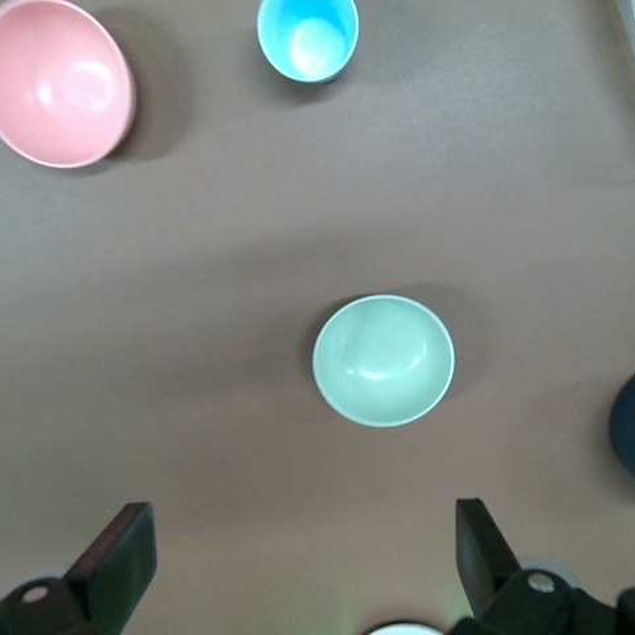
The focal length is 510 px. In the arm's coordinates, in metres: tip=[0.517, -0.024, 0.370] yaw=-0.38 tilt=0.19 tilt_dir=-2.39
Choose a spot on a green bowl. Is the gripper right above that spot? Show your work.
Green bowl: at (382, 351)
Where the gripper would land: (355, 275)
Gap right in the picture ≈ 0.029 m
Gap up in the picture ≈ -0.081 m
Picture right, in the arm's axes = (cos(yaw), sin(yaw)) = (cos(-0.38), sin(-0.38)) = (0.929, -0.371)
Picture up, in the arm's axes = (-sin(yaw), cos(yaw)) = (0.371, 0.929)
Move = gap right × picture right + gap up × picture up = 0.029 × (0.929, -0.371) + (-0.081) × (0.371, 0.929) = (-0.003, -0.086) m
Goal = tip + move = (0.517, -0.024) + (-0.003, -0.086) = (0.514, -0.110) m
Length of the move = √((-0.003)² + (-0.086)²) = 0.086 m
Lined up (within 0.02 m)? 0.086 ≥ 0.02, so no
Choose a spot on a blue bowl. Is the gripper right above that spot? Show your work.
Blue bowl: at (306, 36)
Where the gripper would land: (355, 275)
Gap right in the picture ≈ -0.044 m
Gap up in the picture ≈ 0.220 m
Picture right, in the arm's axes = (cos(yaw), sin(yaw)) = (cos(-0.38), sin(-0.38)) = (0.929, -0.371)
Picture up, in the arm's axes = (-sin(yaw), cos(yaw)) = (0.371, 0.929)
Move = gap right × picture right + gap up × picture up = -0.044 × (0.929, -0.371) + 0.220 × (0.371, 0.929) = (0.041, 0.221) m
Goal = tip + move = (0.517, -0.024) + (0.041, 0.221) = (0.558, 0.197) m
Length of the move = √(0.041² + 0.221²) = 0.225 m
Lined up (within 0.02 m)? 0.225 ≥ 0.02, so no
